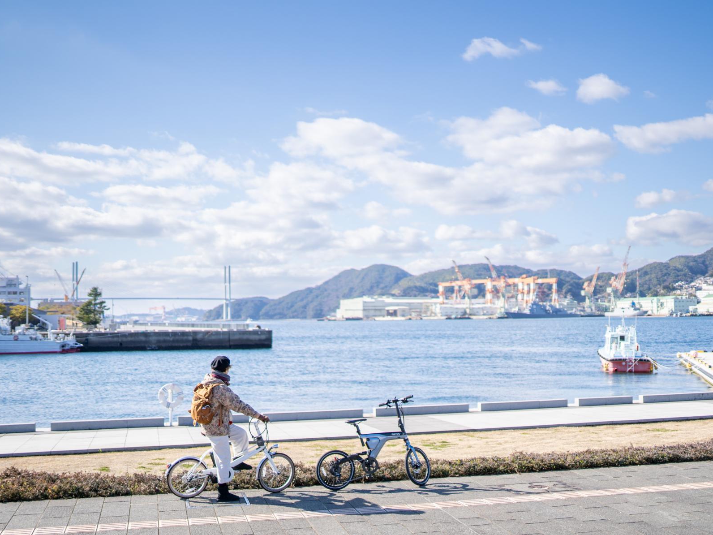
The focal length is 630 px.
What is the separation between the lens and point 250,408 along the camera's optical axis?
748 centimetres

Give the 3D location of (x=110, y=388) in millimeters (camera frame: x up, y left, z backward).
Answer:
(-7662, 15515, -39730)

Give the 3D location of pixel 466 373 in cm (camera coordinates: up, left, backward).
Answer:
(-782, -816, -4657)

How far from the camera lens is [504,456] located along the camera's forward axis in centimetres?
1046

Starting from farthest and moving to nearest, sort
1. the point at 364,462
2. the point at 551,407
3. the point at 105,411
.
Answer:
the point at 105,411 > the point at 551,407 > the point at 364,462

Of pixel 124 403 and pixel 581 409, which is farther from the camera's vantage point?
pixel 124 403

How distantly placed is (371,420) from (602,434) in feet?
17.3

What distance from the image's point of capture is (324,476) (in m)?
8.06

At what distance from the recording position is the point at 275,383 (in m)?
41.1

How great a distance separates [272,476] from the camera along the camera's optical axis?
791cm

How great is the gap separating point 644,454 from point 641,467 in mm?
426

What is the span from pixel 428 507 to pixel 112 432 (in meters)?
9.02

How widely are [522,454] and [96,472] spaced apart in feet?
21.8

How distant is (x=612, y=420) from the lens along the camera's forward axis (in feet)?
48.2

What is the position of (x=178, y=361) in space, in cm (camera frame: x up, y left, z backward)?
(-959, 1813, -6391)

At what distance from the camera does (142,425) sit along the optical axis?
14642 mm

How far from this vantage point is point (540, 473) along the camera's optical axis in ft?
29.6

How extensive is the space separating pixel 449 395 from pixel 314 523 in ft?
88.4

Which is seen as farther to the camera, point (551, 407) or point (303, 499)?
point (551, 407)

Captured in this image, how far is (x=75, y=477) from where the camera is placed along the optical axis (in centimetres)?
821

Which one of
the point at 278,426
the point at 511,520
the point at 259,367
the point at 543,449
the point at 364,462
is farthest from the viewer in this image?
the point at 259,367

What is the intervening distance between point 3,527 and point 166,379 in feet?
132
